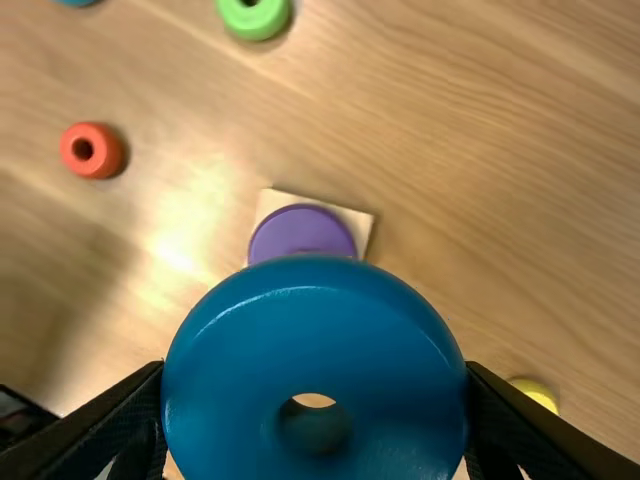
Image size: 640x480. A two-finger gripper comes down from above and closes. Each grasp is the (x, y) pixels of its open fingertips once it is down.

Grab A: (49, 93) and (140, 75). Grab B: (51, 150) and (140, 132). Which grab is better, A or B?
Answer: B

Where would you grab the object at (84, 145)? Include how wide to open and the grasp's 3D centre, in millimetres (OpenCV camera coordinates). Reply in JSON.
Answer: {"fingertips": [[94, 191], [100, 110]], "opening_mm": 63, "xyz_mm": [-169, -71, 302]}

